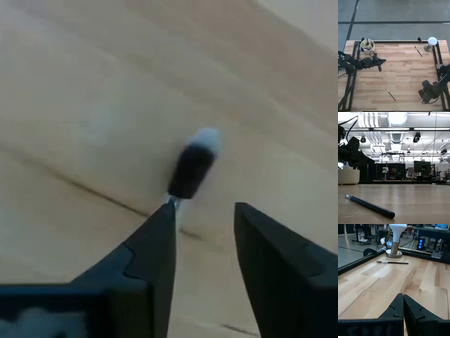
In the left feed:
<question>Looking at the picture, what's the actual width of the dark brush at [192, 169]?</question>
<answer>That'd be about 1.3 cm.</answer>
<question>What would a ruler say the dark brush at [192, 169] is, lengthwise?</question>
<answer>Around 3.2 cm long.</answer>
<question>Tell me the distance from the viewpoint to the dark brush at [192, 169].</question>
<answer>12.3 cm or so.</answer>
